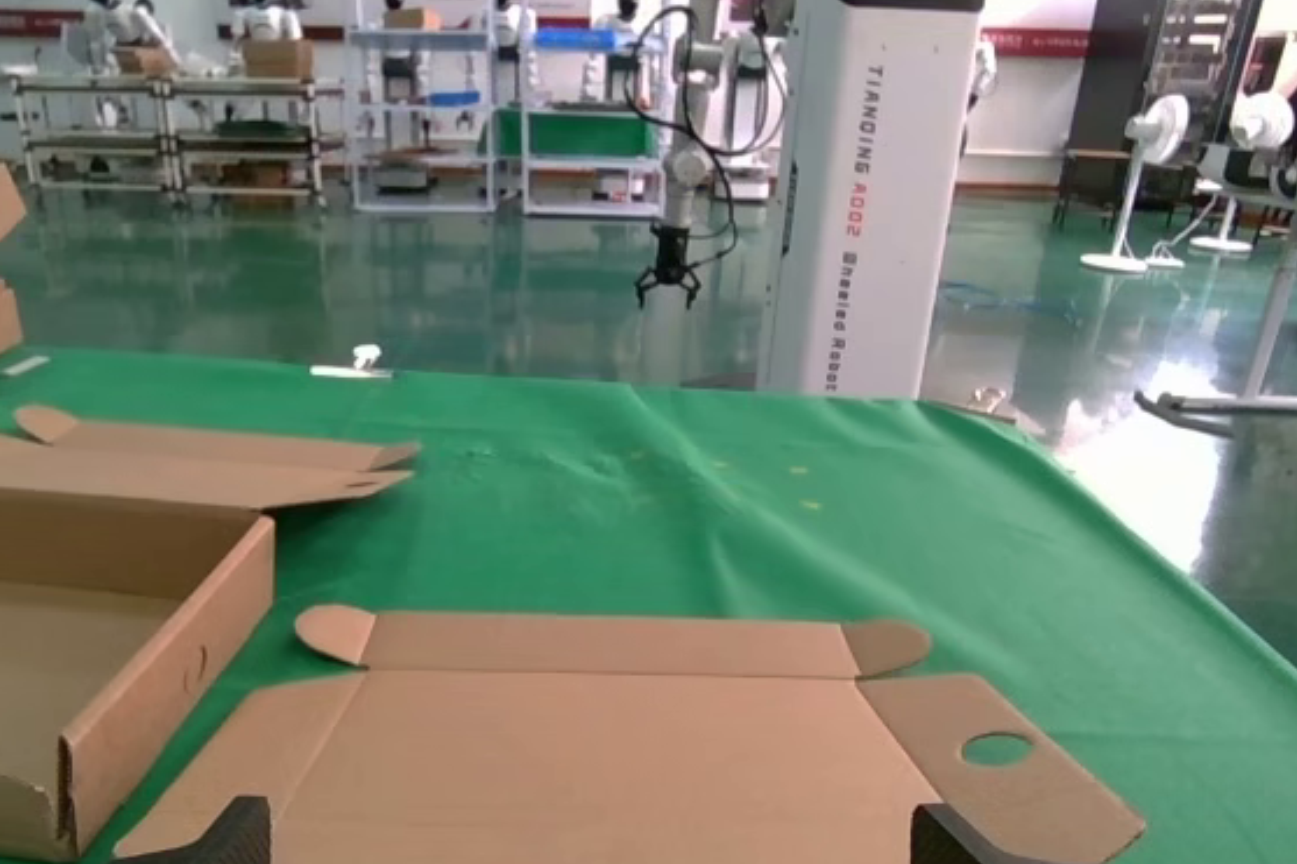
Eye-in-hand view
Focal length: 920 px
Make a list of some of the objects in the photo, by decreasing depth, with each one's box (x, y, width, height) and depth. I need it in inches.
brown cardboard box: [219, 163, 74, 47], 214.3 in
brown cardboard box: [114, 47, 61, 30], 210.1 in
metal shelf rack: [9, 75, 317, 132], 208.3 in
brown cardboard box: [242, 40, 72, 42], 197.5 in
brown cardboard box: [384, 7, 58, 23], 192.5 in
metal shelf rack: [519, 19, 154, 202], 190.8 in
white pedestal fan: [1080, 95, 110, 180], 160.2 in

